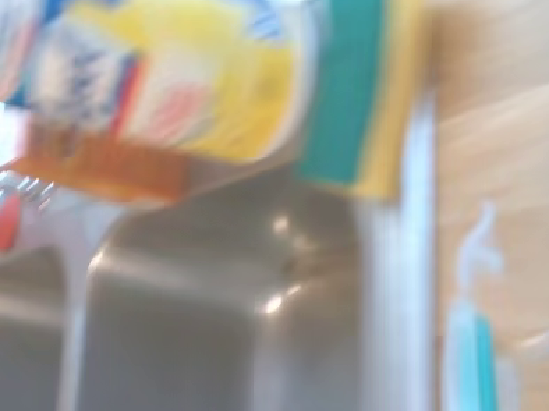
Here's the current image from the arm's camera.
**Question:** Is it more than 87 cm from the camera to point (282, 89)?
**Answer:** No

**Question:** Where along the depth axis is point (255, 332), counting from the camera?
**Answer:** 67.7 cm

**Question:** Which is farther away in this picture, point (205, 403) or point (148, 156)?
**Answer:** Point (205, 403)

